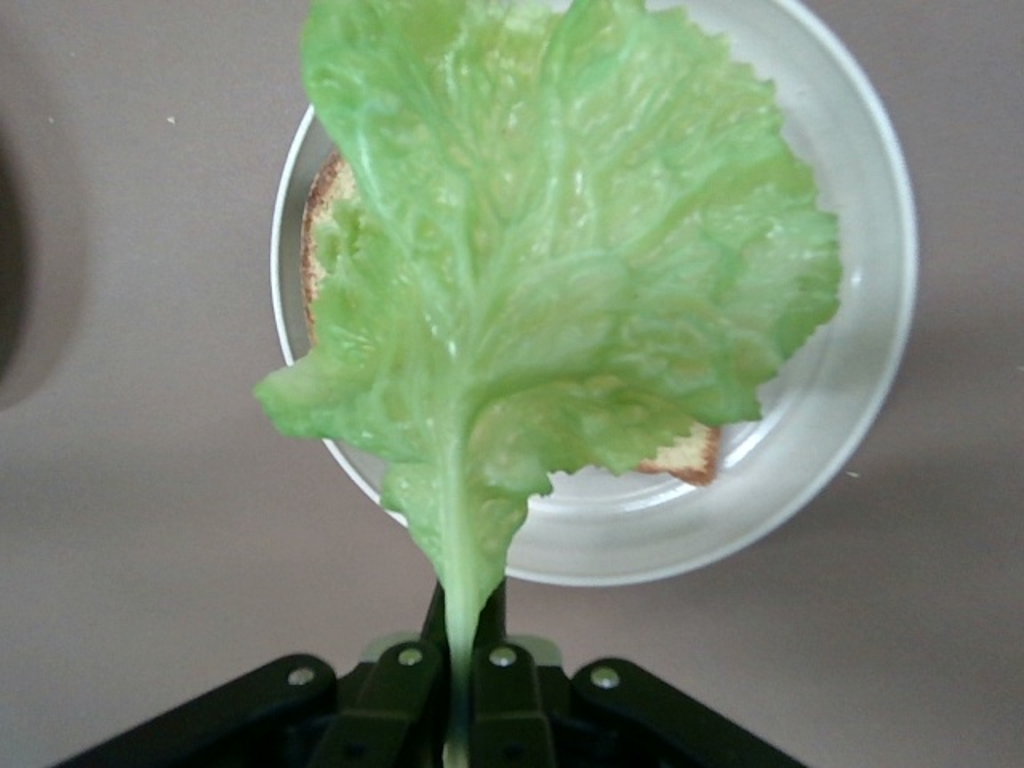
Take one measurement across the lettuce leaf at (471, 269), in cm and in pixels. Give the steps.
Actual size ≈ 11.6 cm
Edges: (293, 434), (722, 38)
Size in pixels = √((722 - 293)² + (434 - 38)²) = 584 px
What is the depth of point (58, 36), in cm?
23.2
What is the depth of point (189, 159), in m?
0.23
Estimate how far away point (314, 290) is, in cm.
20.6
